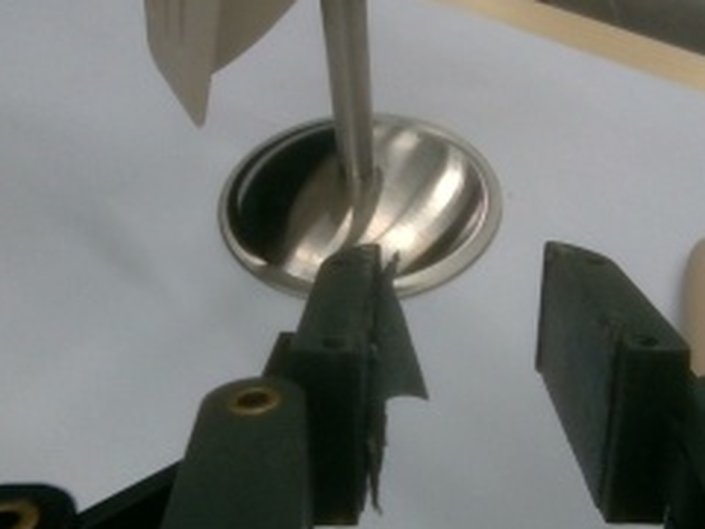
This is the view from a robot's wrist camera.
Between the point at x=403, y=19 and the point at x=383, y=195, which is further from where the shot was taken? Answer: point at x=403, y=19
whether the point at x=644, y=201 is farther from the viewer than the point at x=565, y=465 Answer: yes
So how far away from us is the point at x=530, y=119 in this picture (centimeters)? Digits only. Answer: 38.8
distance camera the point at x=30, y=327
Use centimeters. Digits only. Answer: 29.6
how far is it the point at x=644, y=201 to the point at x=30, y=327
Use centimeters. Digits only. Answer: 30.8
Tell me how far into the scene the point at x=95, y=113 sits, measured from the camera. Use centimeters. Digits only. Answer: 40.6
